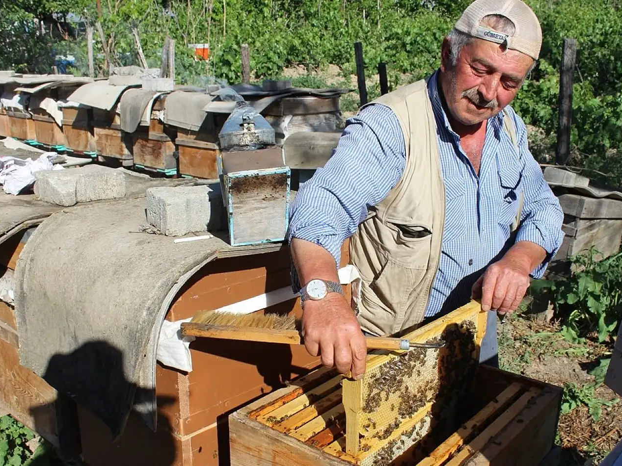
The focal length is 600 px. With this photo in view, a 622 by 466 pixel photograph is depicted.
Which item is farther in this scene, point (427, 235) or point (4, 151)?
point (4, 151)

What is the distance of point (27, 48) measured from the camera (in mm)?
14890

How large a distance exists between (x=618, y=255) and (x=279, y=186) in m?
3.42

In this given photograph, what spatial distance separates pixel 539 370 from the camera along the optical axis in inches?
165

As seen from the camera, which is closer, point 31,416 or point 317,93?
point 31,416

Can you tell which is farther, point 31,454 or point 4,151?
point 4,151

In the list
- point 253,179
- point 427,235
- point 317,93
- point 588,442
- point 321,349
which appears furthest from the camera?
point 317,93

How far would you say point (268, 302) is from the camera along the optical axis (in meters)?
2.70

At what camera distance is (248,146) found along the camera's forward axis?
2784 mm

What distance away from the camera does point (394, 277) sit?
2.04 m

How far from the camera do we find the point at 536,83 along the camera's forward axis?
10.1 metres

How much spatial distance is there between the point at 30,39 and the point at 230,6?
5025mm

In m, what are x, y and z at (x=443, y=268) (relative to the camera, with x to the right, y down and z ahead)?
(0.47, 0.13, 2.12)

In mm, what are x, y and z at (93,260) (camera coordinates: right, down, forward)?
(-911, 114, 2548)

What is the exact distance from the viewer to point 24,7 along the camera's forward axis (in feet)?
51.2

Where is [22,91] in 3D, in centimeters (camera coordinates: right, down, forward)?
(-303, -149, 641)

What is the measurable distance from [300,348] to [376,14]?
15.5m

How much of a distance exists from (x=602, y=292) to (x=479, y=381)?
2889 mm

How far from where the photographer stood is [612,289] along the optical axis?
14.8 feet

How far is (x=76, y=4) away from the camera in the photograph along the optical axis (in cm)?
1499

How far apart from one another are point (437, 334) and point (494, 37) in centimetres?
91

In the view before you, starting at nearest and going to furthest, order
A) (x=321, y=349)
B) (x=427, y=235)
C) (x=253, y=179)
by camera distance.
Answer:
1. (x=321, y=349)
2. (x=427, y=235)
3. (x=253, y=179)

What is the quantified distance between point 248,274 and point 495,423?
50.0 inches
